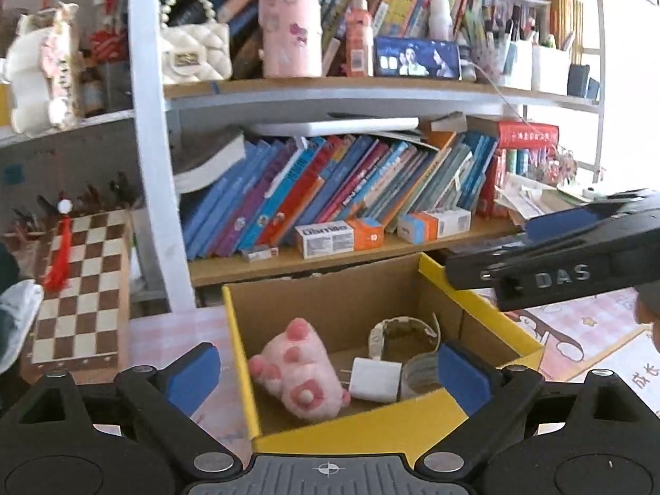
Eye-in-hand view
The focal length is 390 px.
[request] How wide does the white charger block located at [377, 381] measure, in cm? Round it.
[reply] 5 cm
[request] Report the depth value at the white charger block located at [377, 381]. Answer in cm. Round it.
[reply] 38 cm
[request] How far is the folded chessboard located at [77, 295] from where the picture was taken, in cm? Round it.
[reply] 44 cm
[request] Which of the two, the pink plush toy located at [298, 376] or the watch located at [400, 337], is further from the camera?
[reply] the watch
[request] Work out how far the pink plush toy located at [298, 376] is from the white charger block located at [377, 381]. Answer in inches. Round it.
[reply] 3 in
